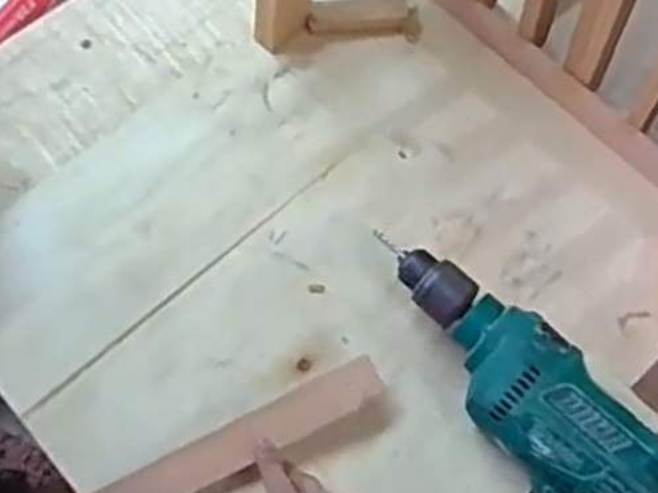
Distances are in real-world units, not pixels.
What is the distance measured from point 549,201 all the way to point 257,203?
0.24 metres

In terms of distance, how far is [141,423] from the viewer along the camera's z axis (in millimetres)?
667

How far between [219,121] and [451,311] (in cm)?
26.9

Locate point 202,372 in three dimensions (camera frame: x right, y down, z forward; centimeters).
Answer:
(-9.3, 9.3, 67.5)

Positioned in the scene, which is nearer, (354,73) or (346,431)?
(346,431)

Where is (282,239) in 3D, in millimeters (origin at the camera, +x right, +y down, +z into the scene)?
(-37, -6, 727)

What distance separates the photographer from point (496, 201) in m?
0.74

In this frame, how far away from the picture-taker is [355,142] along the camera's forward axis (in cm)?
76.1

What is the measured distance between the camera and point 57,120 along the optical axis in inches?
31.01

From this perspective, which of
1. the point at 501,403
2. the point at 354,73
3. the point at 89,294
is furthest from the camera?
the point at 354,73

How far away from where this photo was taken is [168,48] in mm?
810

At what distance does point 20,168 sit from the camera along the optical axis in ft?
2.54

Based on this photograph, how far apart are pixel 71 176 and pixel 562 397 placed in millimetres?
434

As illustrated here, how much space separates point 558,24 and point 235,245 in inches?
13.74

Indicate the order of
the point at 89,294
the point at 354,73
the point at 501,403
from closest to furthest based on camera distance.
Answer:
the point at 501,403 → the point at 89,294 → the point at 354,73

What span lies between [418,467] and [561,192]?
0.823 feet

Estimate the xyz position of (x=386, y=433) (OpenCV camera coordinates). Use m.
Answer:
(0.042, 0.138, 0.671)

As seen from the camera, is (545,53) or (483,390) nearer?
(483,390)

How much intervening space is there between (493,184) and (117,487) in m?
0.38

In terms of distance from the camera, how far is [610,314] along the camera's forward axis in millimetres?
698

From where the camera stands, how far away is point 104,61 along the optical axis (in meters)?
0.81

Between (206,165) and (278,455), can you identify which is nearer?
(278,455)

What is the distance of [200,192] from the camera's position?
747 mm
